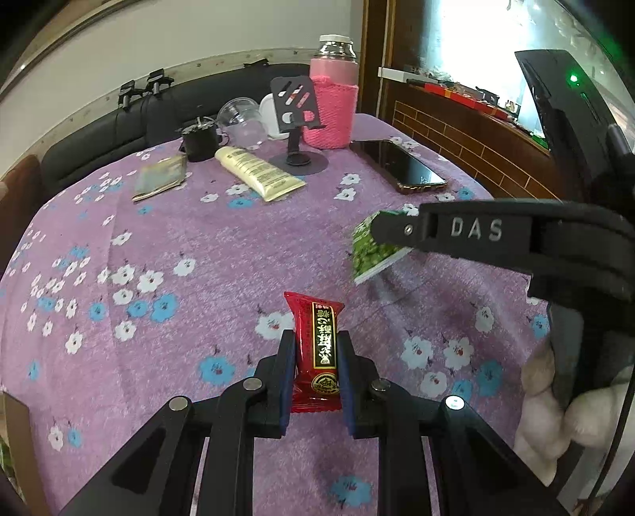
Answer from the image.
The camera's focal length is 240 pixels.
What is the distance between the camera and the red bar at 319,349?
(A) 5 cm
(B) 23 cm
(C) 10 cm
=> (C)
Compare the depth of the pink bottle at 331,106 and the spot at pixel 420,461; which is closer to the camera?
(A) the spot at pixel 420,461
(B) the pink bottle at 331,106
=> (A)
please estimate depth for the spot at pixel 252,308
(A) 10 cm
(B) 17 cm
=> (B)
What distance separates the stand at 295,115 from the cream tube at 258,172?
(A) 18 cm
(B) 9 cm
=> (B)
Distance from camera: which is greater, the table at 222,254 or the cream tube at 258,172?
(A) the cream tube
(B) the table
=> (A)
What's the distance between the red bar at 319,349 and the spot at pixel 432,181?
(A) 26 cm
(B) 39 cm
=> (A)
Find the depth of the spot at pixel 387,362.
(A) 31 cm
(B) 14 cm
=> (B)
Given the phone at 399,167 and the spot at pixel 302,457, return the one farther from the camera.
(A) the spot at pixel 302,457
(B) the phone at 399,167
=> (B)
